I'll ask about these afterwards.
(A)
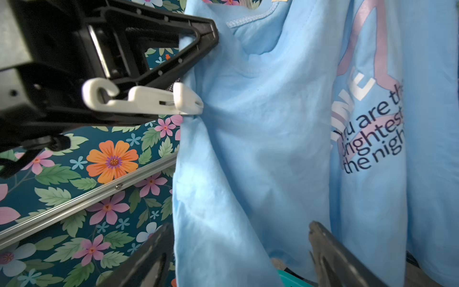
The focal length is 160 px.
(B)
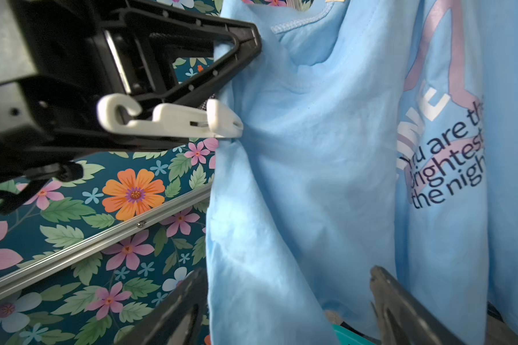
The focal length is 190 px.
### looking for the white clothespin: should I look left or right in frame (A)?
Left

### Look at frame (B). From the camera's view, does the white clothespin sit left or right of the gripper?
Left

